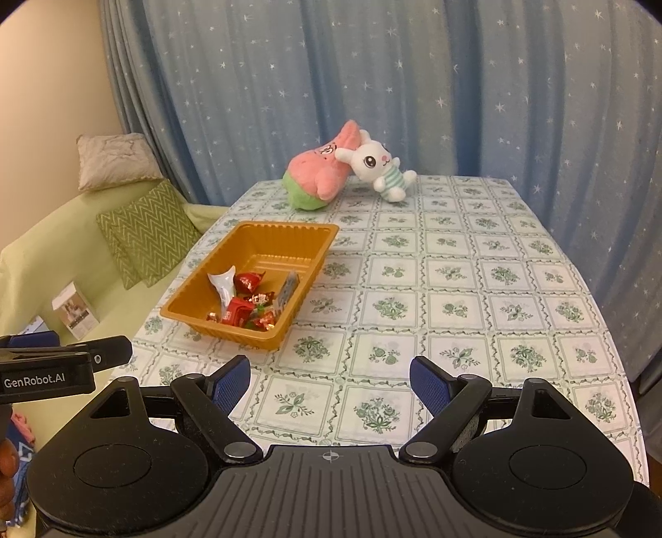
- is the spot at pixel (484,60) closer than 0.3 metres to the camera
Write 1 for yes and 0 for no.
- 0
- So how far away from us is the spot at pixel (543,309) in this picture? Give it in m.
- about 0.401 metres
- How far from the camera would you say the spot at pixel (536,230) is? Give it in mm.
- about 551 millimetres
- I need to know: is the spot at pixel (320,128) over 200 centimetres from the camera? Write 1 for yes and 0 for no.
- 0
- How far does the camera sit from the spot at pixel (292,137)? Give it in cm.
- about 103.1 centimetres
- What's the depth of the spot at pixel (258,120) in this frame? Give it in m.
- about 1.025 metres
